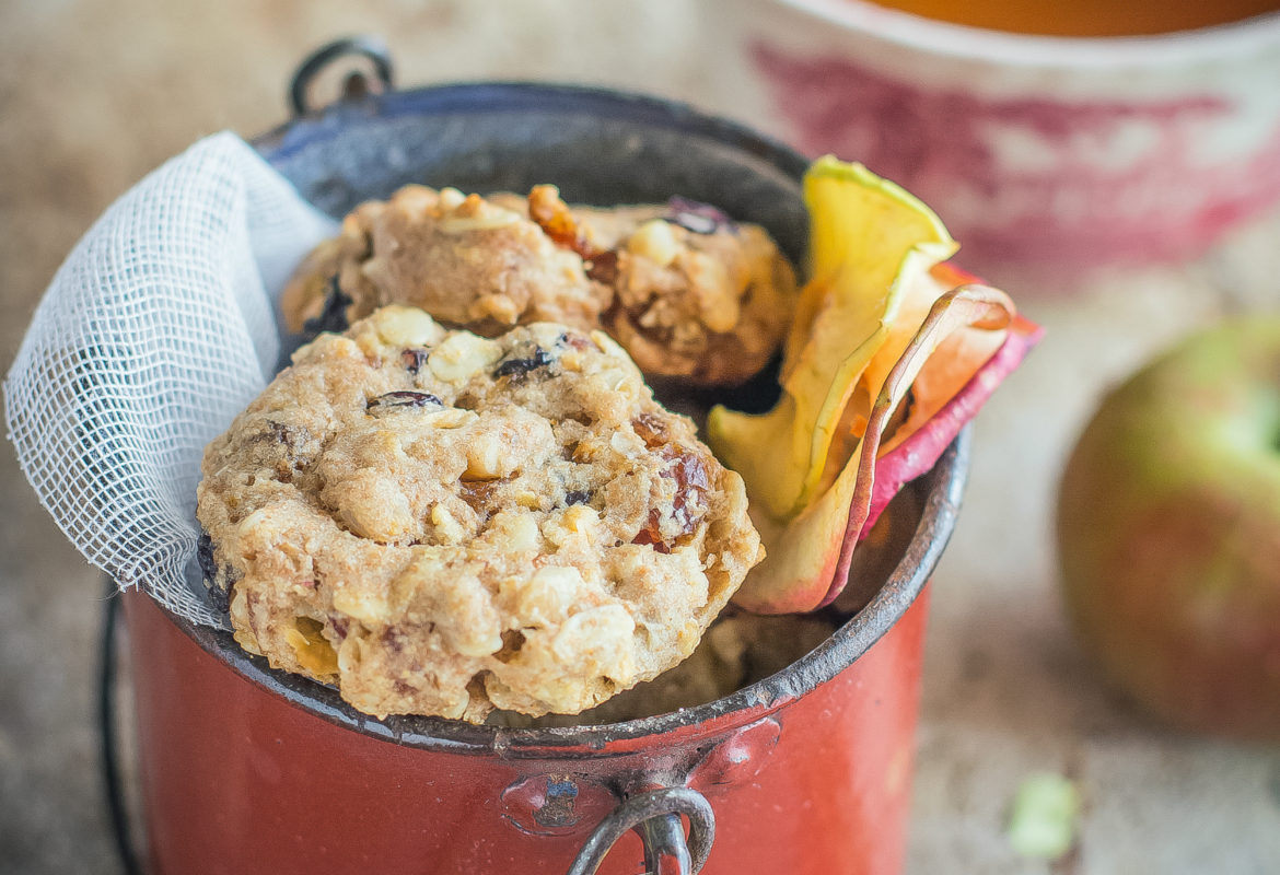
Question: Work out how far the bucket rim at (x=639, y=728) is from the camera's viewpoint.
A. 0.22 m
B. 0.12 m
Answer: A.

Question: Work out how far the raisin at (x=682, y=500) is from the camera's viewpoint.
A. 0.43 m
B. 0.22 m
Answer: B.

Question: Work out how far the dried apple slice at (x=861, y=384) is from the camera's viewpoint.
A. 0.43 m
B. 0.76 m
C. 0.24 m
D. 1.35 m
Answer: C.

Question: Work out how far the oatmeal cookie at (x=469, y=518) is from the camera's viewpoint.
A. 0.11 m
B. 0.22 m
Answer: B.

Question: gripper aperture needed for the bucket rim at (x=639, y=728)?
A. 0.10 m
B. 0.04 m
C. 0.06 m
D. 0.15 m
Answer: A.

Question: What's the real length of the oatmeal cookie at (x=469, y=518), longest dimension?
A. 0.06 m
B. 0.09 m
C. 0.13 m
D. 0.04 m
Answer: A.

